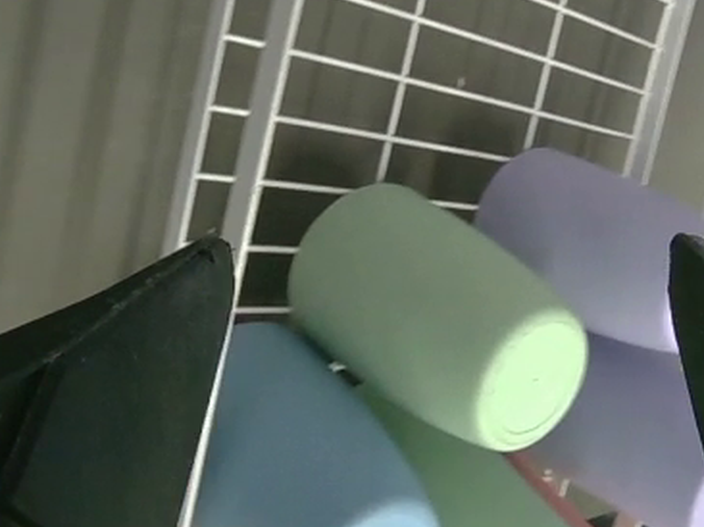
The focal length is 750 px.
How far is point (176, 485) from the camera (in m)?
0.12
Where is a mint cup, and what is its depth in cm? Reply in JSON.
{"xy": [433, 310], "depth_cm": 25.4}
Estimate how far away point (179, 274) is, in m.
0.12
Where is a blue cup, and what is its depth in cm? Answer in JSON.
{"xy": [308, 483], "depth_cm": 22.7}
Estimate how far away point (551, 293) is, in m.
0.26
